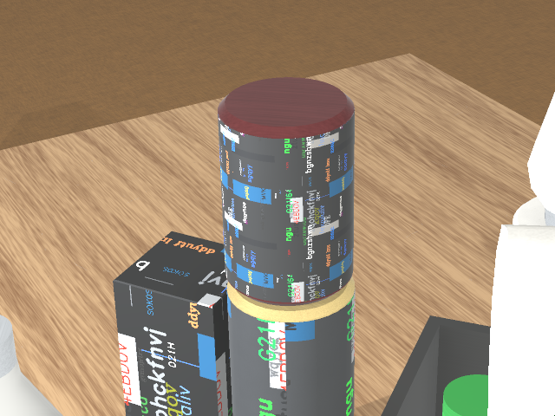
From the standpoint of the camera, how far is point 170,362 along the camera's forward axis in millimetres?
786

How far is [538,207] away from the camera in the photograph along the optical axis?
119.1 cm

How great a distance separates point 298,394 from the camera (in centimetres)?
73.0

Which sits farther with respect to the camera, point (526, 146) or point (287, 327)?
point (526, 146)

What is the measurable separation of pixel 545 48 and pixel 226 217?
3.255m

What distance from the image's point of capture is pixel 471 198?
1285mm

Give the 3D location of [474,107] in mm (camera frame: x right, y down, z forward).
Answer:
(228, -116, 1478)

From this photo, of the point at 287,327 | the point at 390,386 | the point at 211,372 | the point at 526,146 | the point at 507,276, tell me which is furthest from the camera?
the point at 526,146

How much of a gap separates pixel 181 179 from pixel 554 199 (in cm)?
41.1

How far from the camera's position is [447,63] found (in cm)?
373.2

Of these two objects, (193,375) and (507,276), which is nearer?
(507,276)

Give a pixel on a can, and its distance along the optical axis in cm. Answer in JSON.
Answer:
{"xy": [287, 189], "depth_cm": 67.2}

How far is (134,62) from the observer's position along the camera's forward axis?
12.432 ft

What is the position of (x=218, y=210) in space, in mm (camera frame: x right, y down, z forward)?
(-58, 2, 1273)

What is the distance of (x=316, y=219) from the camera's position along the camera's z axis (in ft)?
2.248

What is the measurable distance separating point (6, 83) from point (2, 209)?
8.084 ft

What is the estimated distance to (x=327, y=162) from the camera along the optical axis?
2.206ft

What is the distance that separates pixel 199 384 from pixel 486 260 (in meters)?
0.466
